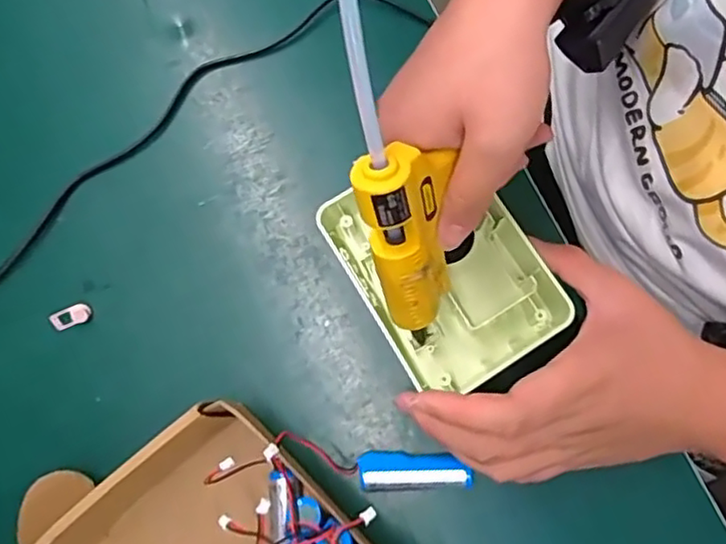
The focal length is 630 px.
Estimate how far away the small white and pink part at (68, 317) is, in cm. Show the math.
Opposite edges: (50, 324), (92, 310)
True span ≈ 2.9 cm
Span in the image = sqrt((92 - 50)^2 + (324 - 310)^2) = 44 px
Depth = focal length * true span / span in the image = 630 * 2.9 / 44 = 41.5 cm
